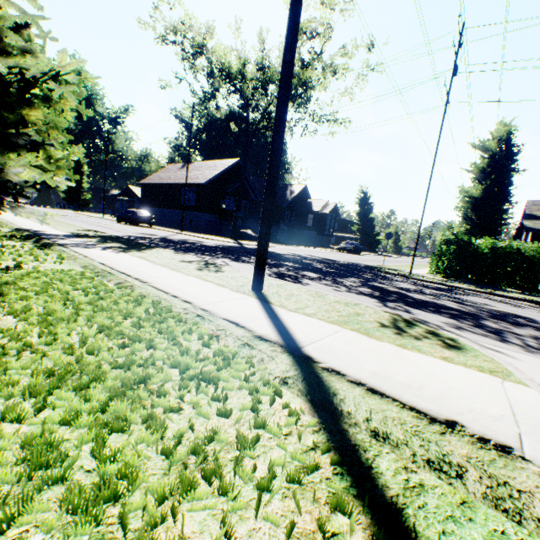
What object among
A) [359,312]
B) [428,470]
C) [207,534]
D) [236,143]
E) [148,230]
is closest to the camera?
[207,534]

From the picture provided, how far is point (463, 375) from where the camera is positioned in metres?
2.69

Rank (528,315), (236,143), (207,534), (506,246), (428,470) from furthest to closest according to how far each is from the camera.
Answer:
(236,143), (506,246), (528,315), (428,470), (207,534)

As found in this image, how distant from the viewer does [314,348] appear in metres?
2.85

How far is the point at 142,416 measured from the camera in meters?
1.68

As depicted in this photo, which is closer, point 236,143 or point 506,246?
point 506,246

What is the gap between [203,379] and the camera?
2131 mm

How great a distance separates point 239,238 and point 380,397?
87.0ft

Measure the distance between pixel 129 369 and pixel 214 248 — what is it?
12502 mm

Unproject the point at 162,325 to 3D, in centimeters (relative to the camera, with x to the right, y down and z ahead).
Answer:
(-119, 61, 298)

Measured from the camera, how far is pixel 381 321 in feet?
13.9

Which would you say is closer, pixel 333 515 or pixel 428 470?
pixel 333 515

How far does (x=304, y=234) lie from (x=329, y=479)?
1835 inches

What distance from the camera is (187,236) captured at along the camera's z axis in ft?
72.3

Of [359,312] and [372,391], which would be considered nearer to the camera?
[372,391]

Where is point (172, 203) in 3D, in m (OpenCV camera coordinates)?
(-13.25, -9.01, 36.72)

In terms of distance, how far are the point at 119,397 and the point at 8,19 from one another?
15.6 feet

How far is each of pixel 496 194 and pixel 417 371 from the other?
68.7ft

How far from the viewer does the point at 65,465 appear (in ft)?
3.99

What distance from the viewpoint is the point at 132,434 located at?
5.01 ft

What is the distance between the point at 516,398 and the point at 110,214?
79327 millimetres

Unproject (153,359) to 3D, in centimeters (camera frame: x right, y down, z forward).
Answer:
(-98, 75, 226)

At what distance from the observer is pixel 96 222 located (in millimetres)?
23938
